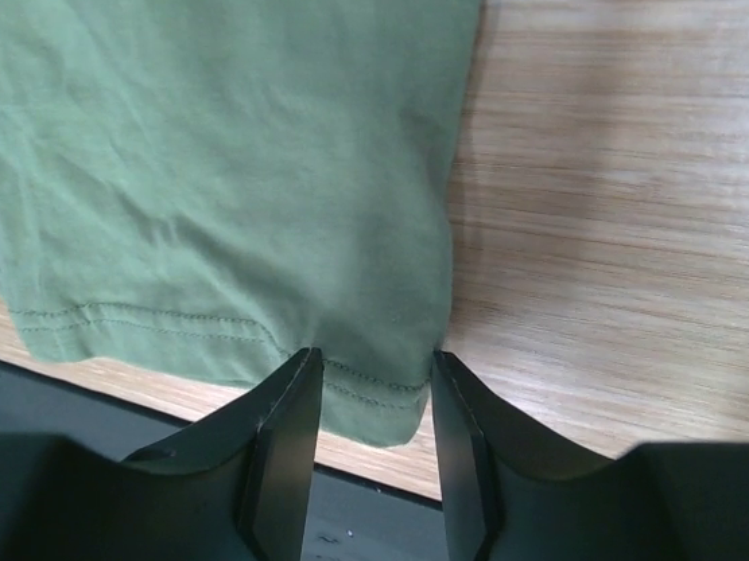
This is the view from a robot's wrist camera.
The off-center distance of the cloth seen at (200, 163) from the gripper centerline is 2.0 inches left.
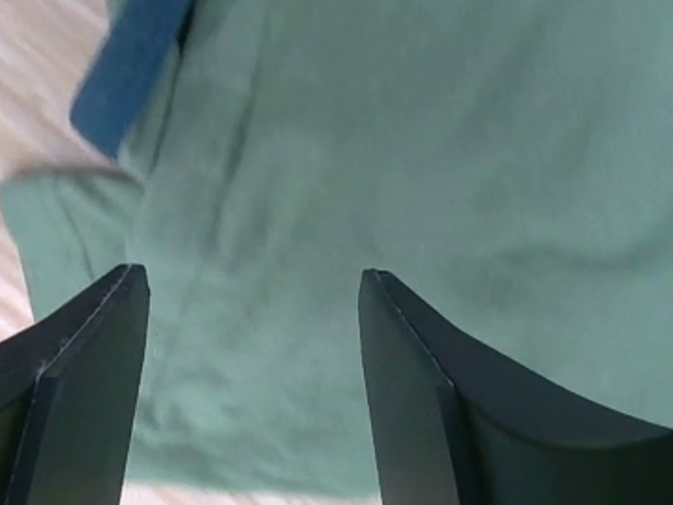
The off-center distance of the cloth seen at (518, 55) from the gripper centerline is 2.7 inches right.
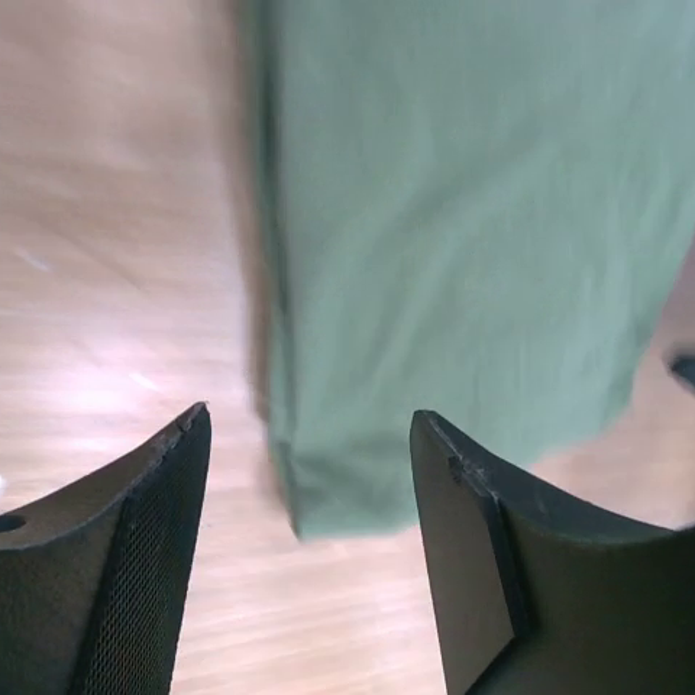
The off-center distance of the cloth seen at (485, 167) from the gripper centerline is 2.6 inches right.
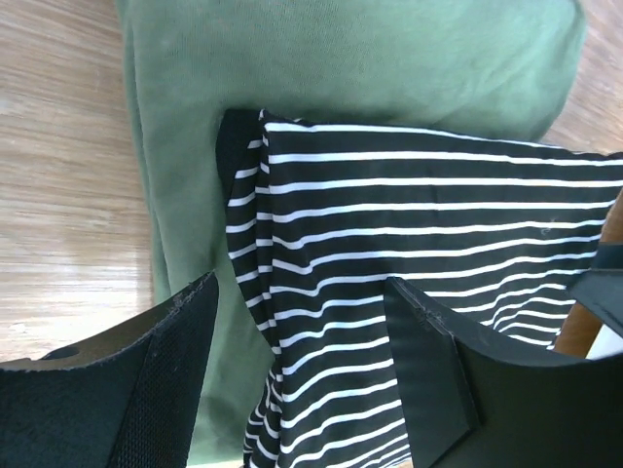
The off-center distance of the striped cloth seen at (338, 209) from the gripper centerline is 0.5 inches right.
